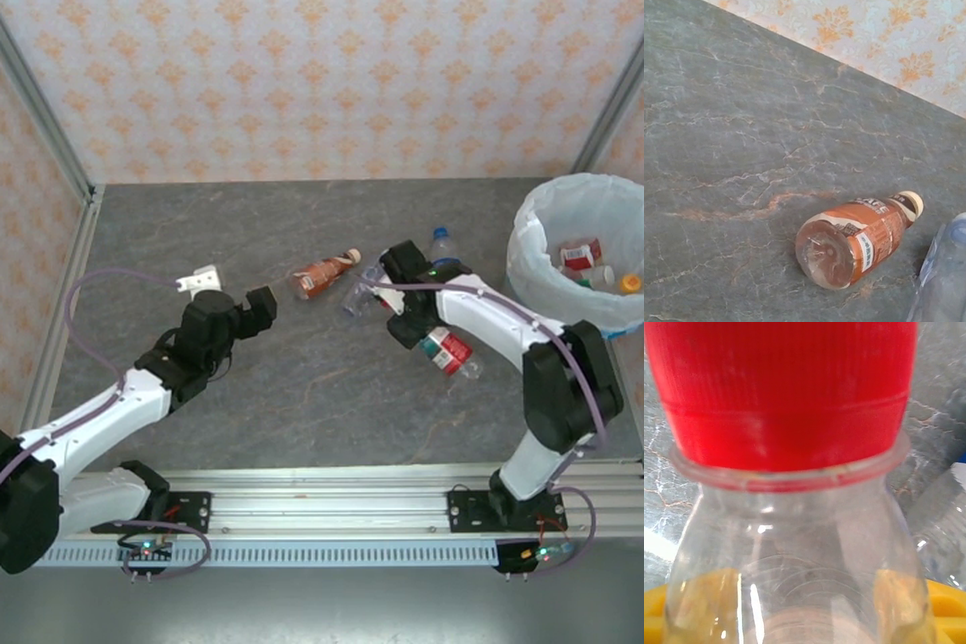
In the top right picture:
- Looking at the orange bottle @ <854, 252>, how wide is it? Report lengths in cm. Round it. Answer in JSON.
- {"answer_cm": 5}
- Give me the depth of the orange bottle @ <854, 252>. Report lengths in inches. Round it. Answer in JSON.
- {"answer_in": 10}
